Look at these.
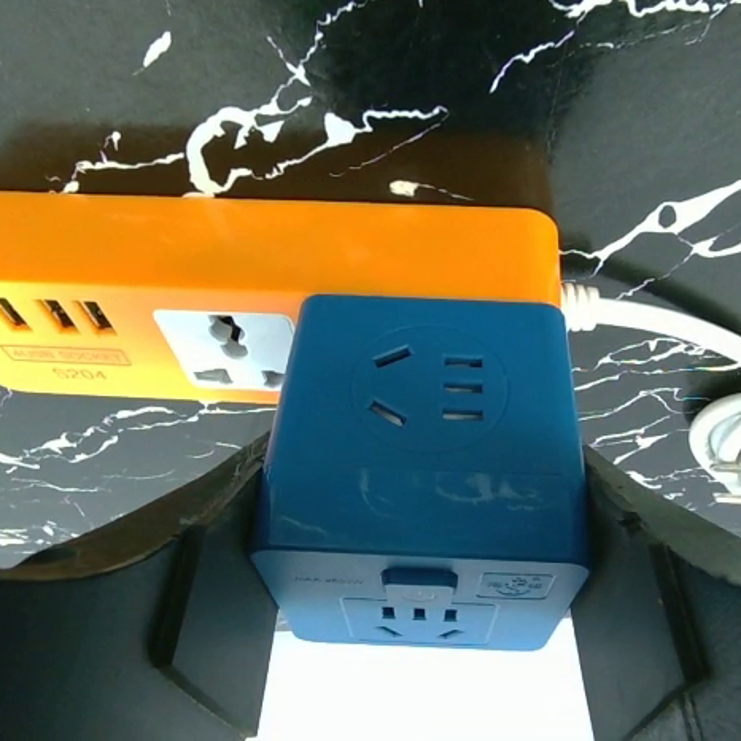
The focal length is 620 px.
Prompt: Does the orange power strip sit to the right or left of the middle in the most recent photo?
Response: left

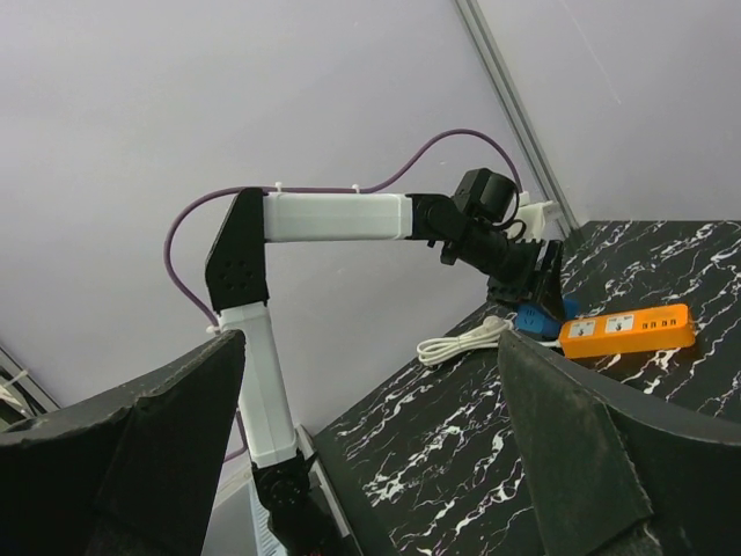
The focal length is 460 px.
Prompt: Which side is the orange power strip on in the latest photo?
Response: right

